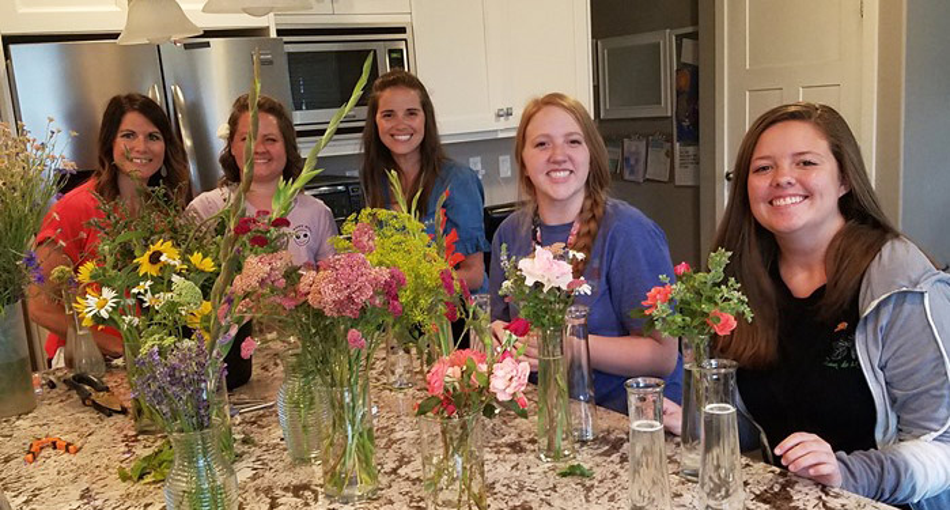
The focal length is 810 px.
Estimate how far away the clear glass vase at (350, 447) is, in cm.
121.6
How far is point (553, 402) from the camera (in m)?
1.31
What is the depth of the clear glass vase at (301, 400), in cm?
135.8
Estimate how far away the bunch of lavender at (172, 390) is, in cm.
109.1
